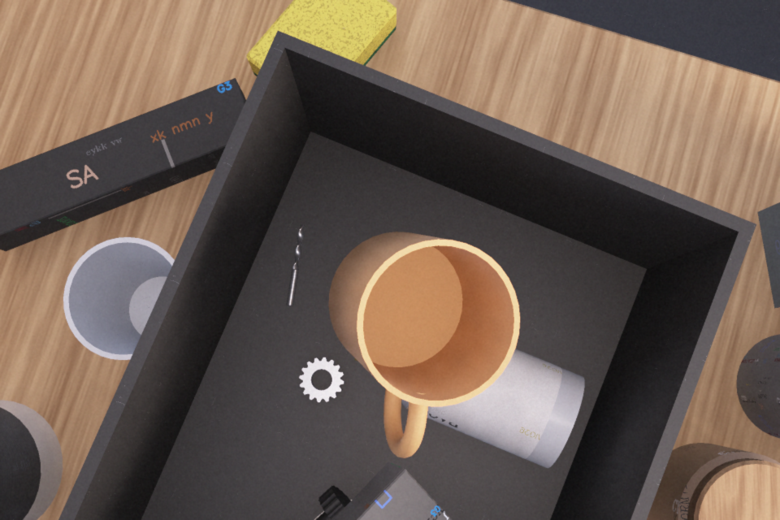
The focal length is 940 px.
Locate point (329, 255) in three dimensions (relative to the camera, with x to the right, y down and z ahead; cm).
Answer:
(-4.1, -0.3, 63.6)

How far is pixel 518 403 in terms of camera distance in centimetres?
56.3

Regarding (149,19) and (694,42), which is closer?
(149,19)

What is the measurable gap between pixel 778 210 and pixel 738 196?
0.040 metres

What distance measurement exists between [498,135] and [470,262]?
0.241 feet

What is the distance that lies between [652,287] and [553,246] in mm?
73

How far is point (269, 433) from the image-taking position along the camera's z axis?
0.621m

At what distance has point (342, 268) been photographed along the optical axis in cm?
53.7

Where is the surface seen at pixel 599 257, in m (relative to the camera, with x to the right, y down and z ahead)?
(0.141, -0.002, 0.636)

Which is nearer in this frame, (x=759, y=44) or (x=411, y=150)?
(x=411, y=150)

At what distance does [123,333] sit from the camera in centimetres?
60.2

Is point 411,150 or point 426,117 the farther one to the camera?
point 411,150

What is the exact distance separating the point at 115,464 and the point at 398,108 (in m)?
0.237

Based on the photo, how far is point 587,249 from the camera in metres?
0.637

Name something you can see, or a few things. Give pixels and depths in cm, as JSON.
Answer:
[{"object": "cup", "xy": [114, 294], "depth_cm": 60.4}, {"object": "gear", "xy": [310, 374], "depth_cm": 61.2}]

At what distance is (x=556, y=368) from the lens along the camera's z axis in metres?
0.584

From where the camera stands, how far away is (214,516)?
0.615 meters

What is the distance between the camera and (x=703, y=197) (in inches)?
25.38
